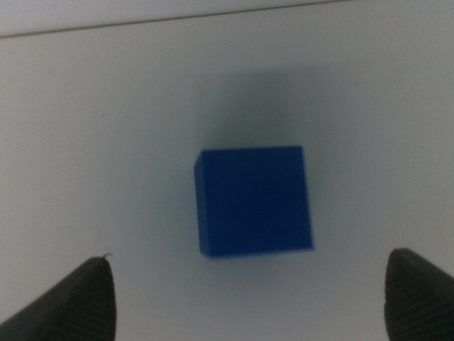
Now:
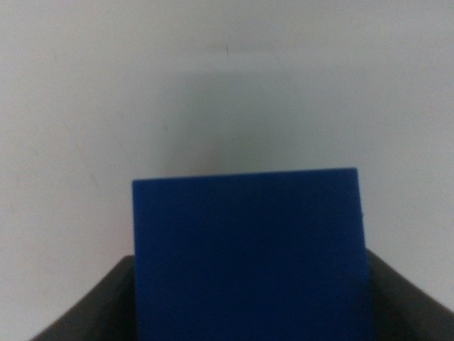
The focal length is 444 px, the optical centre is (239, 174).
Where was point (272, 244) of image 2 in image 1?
moved
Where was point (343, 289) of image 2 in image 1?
moved
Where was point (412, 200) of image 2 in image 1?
out of view
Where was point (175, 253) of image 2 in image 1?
moved
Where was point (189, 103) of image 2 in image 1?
out of view
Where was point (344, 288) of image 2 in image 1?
moved
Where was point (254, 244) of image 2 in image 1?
moved
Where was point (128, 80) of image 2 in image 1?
out of view
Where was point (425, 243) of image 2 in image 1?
out of view
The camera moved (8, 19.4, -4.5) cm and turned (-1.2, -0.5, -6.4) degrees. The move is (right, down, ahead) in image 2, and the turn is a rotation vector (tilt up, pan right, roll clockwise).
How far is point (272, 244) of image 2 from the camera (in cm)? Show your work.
In image 1: it moved, so can't triangulate
Depth: about 9.9 cm
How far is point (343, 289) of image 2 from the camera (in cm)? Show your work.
In image 1: it moved, so can't triangulate
Depth: about 9.9 cm
